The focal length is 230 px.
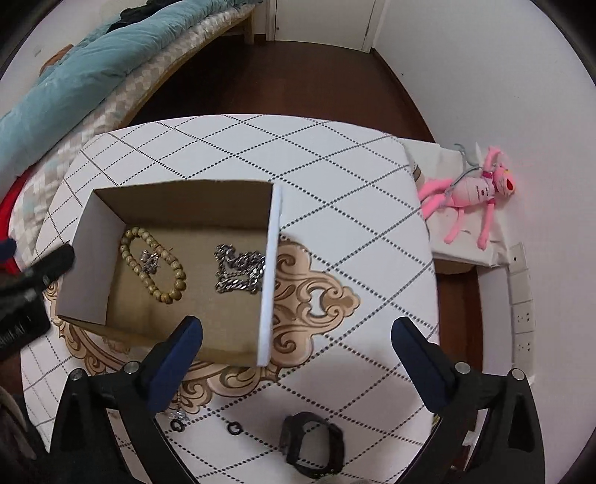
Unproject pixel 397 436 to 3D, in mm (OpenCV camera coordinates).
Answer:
(98, 176, 152)

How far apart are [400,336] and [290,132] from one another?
10.49 inches

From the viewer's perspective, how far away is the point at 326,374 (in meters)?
0.17

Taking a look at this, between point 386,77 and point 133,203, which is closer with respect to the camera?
point 133,203

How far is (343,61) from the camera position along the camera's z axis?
4.103ft

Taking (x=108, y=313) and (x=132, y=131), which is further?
(x=132, y=131)

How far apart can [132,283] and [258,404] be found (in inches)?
6.44

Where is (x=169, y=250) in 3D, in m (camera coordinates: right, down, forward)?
(-0.122, -0.003, 0.198)

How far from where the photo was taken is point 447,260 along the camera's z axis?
522mm

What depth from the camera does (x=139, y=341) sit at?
0.542 ft

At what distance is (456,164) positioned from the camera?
1.940 feet

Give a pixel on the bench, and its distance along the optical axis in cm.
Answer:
(462,239), 52.7 cm

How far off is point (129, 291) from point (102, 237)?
2.38 inches

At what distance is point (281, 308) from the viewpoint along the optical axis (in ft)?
0.63

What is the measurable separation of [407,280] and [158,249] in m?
0.24

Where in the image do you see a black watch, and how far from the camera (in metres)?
[313,443], 0.149 metres

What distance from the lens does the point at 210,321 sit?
7.10 inches

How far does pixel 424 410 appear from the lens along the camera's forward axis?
162mm

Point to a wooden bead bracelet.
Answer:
(155,266)

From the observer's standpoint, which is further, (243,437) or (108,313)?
(108,313)

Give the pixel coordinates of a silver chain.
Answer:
(240, 273)
